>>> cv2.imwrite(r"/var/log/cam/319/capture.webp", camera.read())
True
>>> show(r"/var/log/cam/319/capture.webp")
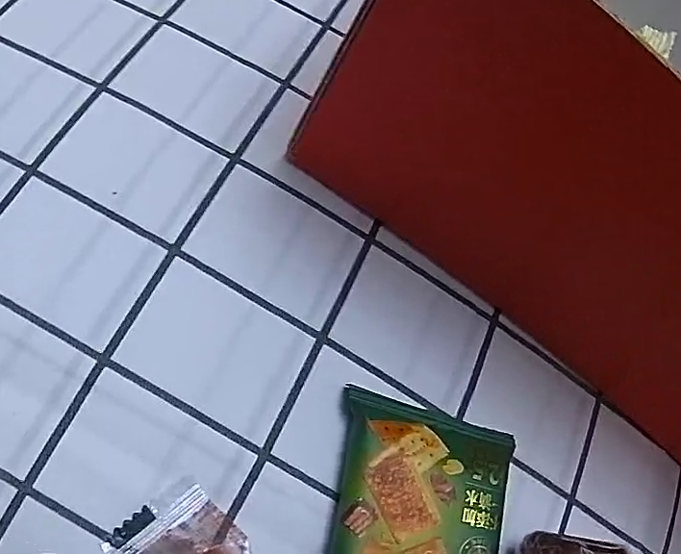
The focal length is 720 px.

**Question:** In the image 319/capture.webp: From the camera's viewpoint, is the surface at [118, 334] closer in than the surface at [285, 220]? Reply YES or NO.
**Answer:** YES

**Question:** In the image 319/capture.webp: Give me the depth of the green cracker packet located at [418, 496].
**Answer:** 7.0 in

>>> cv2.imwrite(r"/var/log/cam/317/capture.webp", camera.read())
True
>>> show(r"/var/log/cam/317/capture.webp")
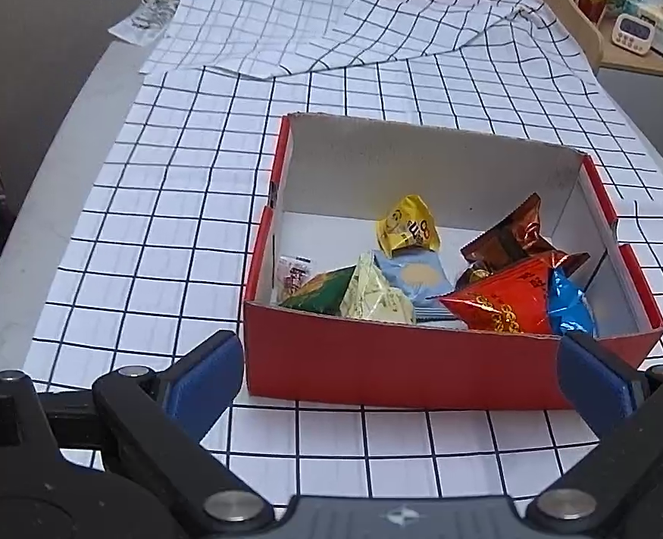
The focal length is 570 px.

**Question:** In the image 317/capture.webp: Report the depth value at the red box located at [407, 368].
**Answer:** 14.2 in

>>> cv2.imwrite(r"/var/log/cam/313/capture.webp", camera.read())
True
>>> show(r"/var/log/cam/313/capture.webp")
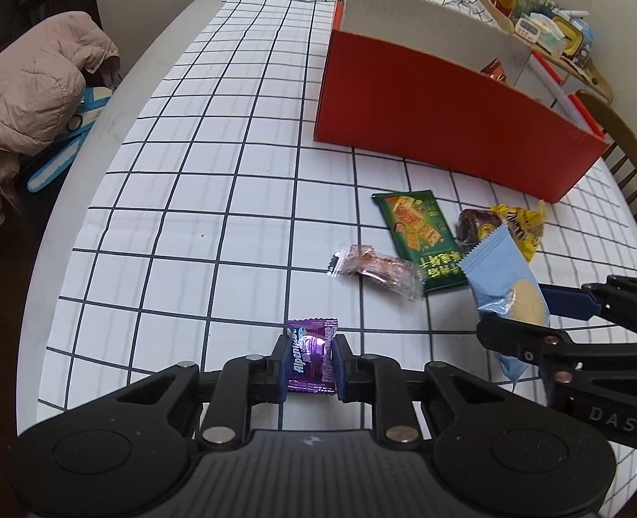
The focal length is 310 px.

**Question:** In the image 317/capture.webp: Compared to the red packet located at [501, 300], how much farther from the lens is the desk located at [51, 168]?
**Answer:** 6.5 in

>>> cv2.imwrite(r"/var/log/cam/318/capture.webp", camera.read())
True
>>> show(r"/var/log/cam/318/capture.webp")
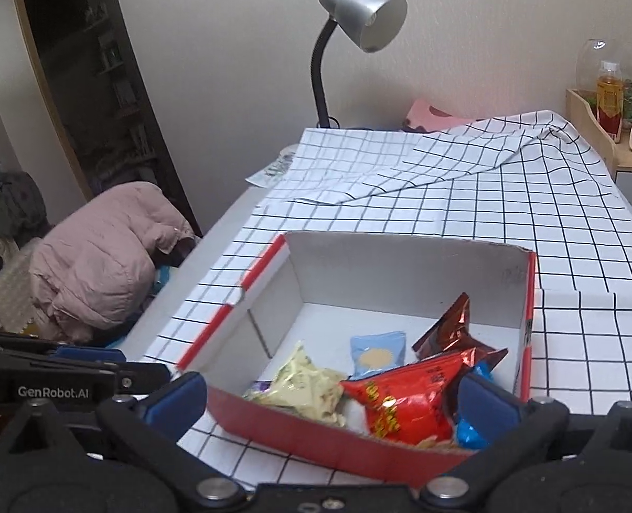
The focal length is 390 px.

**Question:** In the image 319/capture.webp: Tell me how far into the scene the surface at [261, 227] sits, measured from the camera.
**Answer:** 8.2 in

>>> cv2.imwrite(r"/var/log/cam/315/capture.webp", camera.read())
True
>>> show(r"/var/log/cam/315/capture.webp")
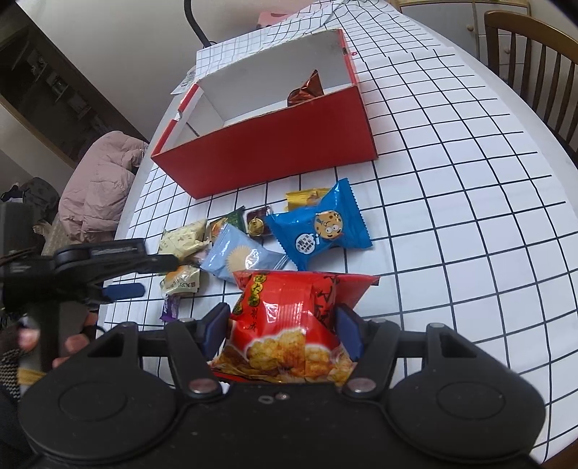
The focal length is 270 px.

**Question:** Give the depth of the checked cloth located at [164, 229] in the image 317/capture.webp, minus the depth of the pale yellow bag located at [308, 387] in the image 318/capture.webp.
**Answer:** 7.4 in

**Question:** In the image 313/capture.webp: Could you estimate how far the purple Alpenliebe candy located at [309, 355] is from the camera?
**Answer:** 5.9 in

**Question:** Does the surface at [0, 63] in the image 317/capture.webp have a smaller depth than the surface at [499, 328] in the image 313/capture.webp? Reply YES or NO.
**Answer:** NO

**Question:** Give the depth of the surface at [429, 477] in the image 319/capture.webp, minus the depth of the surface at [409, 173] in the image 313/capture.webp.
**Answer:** -3.0 in

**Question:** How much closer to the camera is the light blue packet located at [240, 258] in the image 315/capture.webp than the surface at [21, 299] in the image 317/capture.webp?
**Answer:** 6.0 in

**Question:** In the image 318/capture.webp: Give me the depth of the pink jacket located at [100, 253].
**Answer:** 37.8 in

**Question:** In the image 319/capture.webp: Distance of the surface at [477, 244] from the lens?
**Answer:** 8.2 in

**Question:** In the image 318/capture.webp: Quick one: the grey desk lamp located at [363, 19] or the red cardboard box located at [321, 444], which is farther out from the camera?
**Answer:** the grey desk lamp

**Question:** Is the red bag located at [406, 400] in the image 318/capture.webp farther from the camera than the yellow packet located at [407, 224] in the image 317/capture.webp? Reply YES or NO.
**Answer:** NO

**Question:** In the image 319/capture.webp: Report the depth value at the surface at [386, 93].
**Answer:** 7.2 in

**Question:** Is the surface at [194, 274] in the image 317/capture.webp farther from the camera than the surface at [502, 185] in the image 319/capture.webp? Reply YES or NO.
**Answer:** YES

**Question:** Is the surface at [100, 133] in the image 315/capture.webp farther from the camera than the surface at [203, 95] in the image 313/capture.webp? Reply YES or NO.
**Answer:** YES

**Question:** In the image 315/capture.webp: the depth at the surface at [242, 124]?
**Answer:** 10.3 in

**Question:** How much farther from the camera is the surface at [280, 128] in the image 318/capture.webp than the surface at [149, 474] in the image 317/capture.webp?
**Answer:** 41.0 in

